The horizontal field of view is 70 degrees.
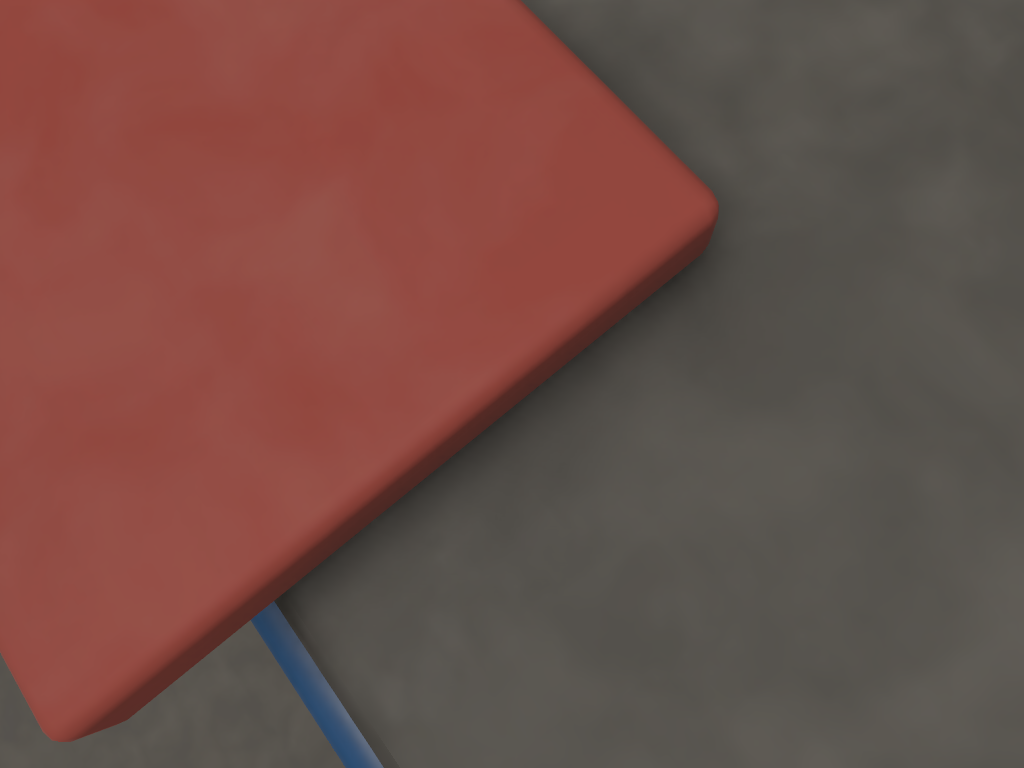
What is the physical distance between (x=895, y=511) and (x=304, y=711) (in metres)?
0.930

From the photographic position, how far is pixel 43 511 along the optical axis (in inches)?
6.80

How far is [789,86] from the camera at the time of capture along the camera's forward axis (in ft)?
0.669

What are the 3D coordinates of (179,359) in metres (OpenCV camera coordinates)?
(-0.081, -0.006, 0.177)

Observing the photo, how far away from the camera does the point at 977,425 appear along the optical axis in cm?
17.9

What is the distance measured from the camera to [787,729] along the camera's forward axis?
16.9cm

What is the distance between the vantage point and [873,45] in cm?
20.3

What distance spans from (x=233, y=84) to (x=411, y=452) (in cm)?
11.1

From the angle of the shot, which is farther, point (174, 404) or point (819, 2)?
point (819, 2)

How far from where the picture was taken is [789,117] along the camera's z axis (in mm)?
202

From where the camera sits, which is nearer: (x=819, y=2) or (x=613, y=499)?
(x=613, y=499)

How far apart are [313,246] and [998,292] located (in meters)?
0.173

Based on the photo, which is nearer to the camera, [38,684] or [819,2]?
[38,684]

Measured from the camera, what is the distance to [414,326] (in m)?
0.172

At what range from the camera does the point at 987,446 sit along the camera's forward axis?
0.177 metres

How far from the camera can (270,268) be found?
0.180 m

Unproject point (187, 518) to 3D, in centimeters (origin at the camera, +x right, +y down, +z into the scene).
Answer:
(-7.5, 3.1, 16.8)

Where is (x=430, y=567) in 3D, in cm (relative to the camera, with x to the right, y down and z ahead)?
(-2.1, 4.7, 18.7)

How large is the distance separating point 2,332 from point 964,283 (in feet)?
0.806

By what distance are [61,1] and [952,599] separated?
0.282 metres

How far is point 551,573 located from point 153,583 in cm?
9.3
